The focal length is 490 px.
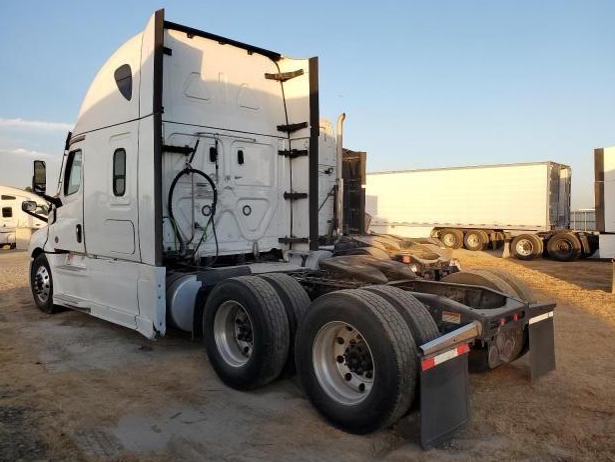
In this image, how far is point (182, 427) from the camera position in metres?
3.93

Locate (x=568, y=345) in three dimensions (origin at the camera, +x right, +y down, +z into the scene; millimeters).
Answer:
(3393, 1486, 6383)

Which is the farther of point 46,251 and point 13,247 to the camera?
point 13,247

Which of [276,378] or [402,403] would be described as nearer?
[402,403]

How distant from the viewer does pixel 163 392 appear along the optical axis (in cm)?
471

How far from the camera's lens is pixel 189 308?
569cm

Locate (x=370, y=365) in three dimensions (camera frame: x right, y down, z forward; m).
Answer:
(0.49, 1.04, 3.82)

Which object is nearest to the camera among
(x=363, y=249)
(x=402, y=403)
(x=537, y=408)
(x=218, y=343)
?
(x=402, y=403)

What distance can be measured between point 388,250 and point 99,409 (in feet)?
25.8

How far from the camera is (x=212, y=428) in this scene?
12.9 feet

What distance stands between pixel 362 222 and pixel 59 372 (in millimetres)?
9763

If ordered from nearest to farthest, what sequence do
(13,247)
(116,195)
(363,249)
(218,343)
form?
1. (218,343)
2. (116,195)
3. (363,249)
4. (13,247)

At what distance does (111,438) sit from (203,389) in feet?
3.91

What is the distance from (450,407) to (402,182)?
74.9ft

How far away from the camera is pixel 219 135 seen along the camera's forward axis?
6.52m

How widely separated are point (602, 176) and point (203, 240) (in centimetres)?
1187

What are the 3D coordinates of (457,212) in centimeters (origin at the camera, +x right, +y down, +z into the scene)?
(720, -88, 2360)

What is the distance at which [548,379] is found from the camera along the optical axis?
4973 mm

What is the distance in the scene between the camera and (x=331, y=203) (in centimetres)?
1226

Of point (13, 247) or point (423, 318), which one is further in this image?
point (13, 247)

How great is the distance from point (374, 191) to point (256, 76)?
20577mm

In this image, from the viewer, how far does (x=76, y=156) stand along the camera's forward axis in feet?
23.8

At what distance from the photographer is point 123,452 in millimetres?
3490
